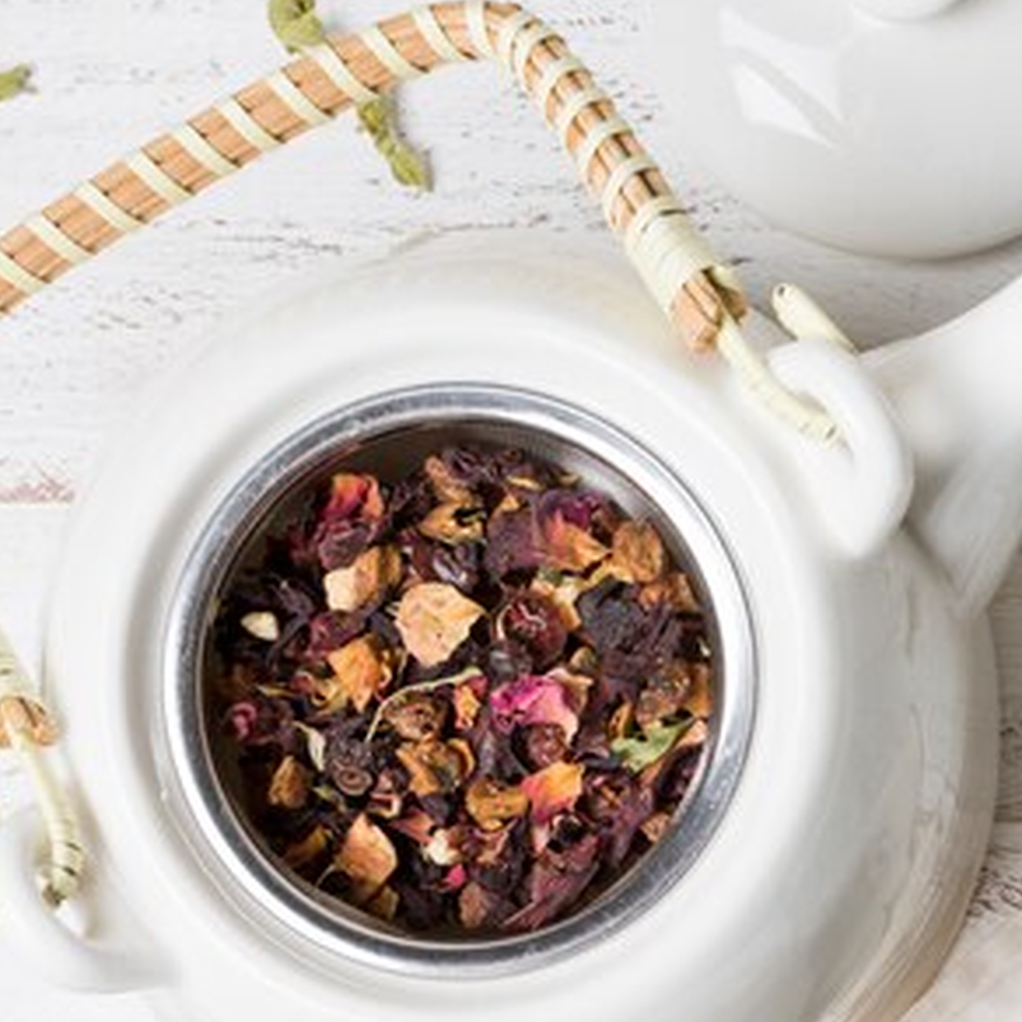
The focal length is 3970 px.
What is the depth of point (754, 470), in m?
0.562
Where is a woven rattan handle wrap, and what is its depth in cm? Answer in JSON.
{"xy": [152, 197], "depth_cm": 58.2}
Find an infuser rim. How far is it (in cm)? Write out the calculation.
Location: (428, 432)
Edges: (274, 929), (624, 432)
Span in the image = √((624 − 274)² + (929 − 432)²) = 608 px
True span ≈ 8.7 cm
Depth = focal length × true span / span in the image = 3970 × 8.7 / 608 = 56.8 cm
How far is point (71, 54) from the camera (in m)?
0.683
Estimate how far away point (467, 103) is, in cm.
67.6
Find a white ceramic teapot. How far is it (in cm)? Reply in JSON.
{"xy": [691, 446], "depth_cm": 56.5}
